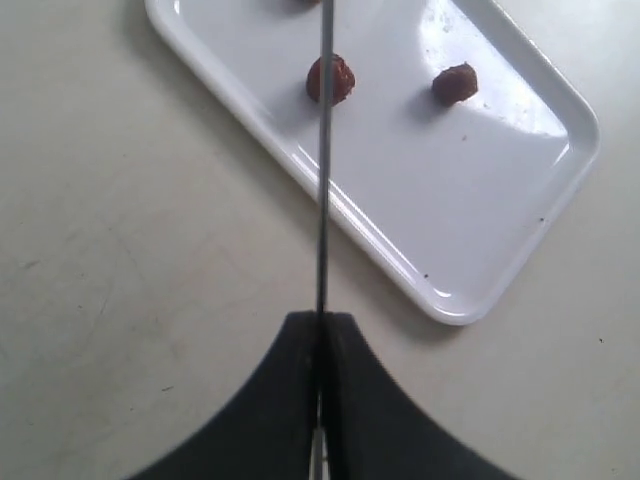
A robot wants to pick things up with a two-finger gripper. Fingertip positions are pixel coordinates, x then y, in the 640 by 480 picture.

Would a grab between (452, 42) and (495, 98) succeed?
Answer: No

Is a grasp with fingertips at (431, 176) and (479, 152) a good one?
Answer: No

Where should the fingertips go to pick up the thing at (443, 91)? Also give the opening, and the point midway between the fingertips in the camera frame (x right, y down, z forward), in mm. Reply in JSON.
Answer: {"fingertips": [[425, 63], [470, 120]], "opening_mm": 45, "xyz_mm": [81, -78, 309]}

